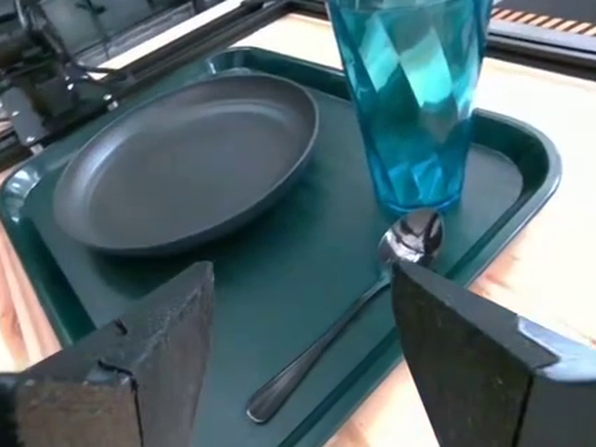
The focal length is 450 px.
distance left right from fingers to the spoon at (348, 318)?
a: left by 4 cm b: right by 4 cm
b
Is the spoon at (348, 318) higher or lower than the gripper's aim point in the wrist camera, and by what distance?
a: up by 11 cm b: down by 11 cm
b
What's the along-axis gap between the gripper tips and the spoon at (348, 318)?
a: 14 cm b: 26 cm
a
